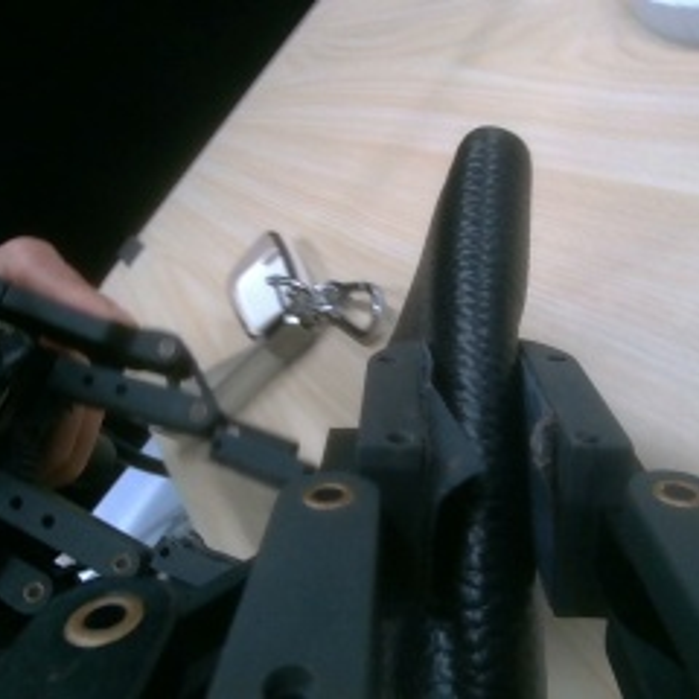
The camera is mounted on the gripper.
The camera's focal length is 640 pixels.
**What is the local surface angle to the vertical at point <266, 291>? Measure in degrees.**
78 degrees

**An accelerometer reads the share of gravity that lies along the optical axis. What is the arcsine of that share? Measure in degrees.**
34 degrees

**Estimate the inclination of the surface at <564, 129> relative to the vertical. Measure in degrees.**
90 degrees

